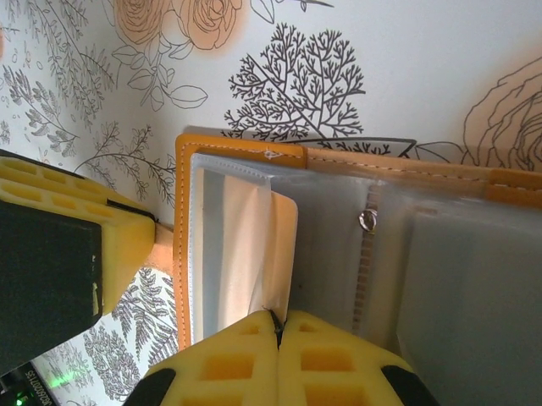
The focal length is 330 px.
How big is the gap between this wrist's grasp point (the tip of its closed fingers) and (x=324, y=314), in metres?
0.014

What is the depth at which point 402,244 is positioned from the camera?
8.0cm

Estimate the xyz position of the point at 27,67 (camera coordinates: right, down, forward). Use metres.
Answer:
(-0.154, -0.085, 0.204)

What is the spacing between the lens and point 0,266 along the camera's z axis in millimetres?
87

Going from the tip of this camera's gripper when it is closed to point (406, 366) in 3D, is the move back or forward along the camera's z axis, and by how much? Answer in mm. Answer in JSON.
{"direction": "back", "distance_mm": 31}

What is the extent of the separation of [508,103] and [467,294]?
4.1cm

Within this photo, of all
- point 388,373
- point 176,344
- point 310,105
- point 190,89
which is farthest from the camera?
point 176,344

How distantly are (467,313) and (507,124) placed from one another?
0.136 feet

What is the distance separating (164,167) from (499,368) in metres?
0.126

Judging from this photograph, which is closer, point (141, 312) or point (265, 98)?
point (265, 98)

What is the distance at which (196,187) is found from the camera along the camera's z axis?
0.119 m

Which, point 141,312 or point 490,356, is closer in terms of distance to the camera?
point 490,356

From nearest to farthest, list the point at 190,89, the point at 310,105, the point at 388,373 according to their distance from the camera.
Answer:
the point at 388,373
the point at 310,105
the point at 190,89

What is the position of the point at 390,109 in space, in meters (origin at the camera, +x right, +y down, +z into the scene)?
(0.028, -0.023, 0.080)

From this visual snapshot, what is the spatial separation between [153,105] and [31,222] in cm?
6.6

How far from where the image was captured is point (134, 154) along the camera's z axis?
149 millimetres

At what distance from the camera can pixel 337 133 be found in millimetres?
89

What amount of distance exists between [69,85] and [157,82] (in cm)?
7.9

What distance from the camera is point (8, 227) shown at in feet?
0.281

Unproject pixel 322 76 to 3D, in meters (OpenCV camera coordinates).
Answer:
(0.013, -0.034, 0.089)

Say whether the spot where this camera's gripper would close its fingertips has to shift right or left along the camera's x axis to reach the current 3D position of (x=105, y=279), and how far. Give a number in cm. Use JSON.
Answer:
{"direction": "left", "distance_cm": 5.6}

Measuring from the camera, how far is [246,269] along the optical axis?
10.5cm

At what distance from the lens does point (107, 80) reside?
0.152 metres

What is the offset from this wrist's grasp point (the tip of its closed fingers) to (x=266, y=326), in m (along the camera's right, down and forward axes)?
(-0.003, -0.006, -0.014)

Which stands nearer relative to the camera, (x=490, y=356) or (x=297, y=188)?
(x=490, y=356)

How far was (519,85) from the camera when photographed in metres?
0.064
